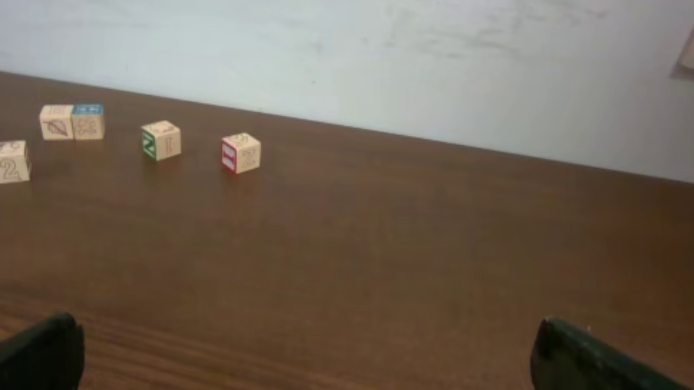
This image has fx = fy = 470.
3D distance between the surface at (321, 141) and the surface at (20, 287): 14in.
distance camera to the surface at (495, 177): 23in.
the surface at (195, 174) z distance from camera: 19in.
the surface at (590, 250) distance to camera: 18in.
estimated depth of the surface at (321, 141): 23in.
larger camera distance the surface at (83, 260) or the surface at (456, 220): The surface at (456, 220).
